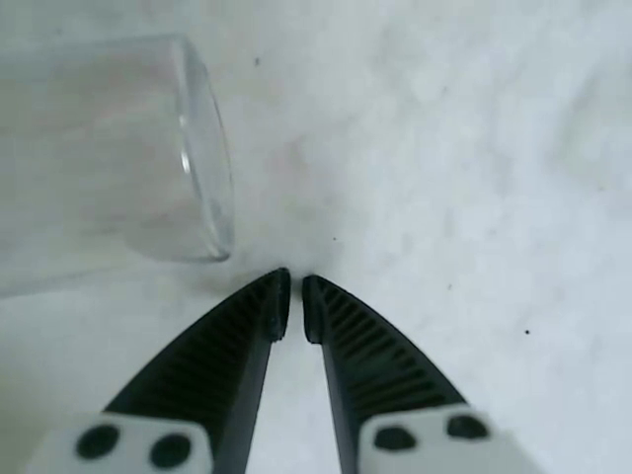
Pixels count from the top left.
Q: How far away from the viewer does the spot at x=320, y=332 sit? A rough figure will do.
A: 12 centimetres
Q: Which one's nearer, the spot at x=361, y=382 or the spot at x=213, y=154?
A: The spot at x=361, y=382
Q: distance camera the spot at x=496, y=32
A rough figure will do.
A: 13 centimetres
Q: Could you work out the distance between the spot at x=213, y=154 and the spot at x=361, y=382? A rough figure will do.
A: 8 centimetres
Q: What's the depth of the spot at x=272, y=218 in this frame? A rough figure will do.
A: 14 centimetres
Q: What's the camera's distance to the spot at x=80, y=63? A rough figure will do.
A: 12 centimetres
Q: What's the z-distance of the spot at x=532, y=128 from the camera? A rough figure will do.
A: 14 centimetres
